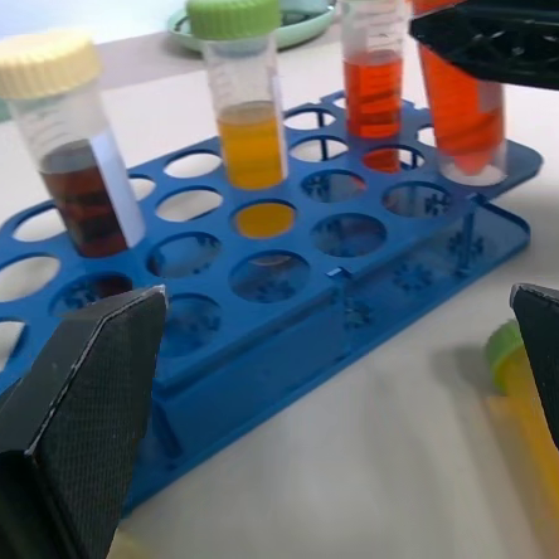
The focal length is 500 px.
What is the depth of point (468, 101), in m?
0.182
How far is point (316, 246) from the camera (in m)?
0.185
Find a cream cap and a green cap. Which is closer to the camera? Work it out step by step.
Cream cap: at (23, 67), depth ≈ 14.0 cm
Green cap: at (241, 11), depth ≈ 17.0 cm
Compare the depths: 14.0 < 17.0
Closer to the camera: cream cap
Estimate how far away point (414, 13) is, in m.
0.183
